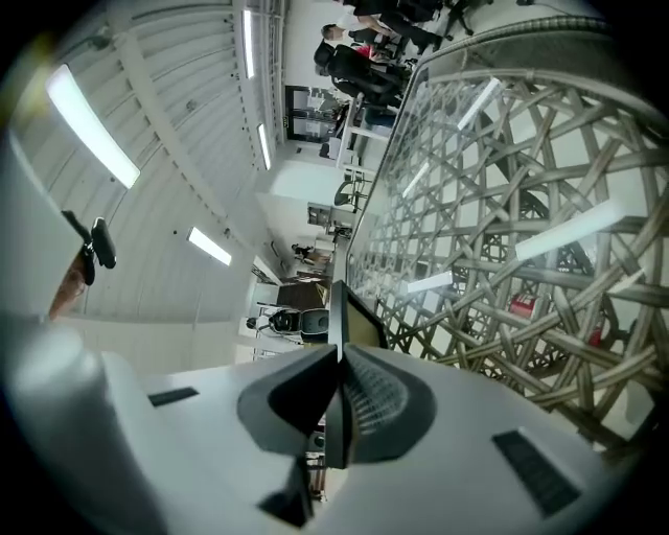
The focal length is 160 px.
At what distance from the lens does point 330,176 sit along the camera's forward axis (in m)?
4.153

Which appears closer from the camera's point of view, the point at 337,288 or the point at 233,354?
the point at 337,288

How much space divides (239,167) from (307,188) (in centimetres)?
175.3

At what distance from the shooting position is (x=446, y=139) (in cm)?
13.6

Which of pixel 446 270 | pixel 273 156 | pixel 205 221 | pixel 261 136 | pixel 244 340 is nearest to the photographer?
pixel 446 270

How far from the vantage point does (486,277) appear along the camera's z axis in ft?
0.302

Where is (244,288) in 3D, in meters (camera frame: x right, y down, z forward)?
(-2.672, 0.648, 3.962)

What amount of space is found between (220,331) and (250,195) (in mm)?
3405

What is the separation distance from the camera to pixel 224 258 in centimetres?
239.8

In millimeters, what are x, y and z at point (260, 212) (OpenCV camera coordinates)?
(-2431, -1627, 4395)

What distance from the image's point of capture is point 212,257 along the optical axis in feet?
8.505

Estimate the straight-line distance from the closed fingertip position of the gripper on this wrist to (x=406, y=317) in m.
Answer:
0.123

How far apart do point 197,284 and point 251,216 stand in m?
2.352

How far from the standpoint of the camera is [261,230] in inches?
187.17

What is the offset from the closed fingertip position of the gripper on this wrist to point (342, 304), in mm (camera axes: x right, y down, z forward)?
(9, -20, 26)

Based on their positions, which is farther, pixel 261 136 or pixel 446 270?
pixel 261 136

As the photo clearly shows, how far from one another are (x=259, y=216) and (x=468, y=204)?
518.6 cm

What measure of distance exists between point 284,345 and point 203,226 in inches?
123.67

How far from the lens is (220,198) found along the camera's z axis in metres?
2.455

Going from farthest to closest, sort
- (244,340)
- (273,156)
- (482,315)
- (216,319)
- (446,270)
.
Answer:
(273,156) → (244,340) → (216,319) → (446,270) → (482,315)

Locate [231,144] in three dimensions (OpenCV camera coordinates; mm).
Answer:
(-2123, -2367, 2262)

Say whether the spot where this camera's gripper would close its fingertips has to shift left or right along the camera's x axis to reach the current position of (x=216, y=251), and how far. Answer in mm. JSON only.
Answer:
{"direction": "left", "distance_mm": 1982}

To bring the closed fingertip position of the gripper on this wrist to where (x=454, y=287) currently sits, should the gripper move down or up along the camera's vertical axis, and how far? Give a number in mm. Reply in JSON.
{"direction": "up", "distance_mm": 33}

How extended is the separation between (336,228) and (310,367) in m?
4.209

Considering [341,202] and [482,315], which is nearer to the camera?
[482,315]

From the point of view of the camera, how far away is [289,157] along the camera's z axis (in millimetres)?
4157

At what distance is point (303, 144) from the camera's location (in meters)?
4.394
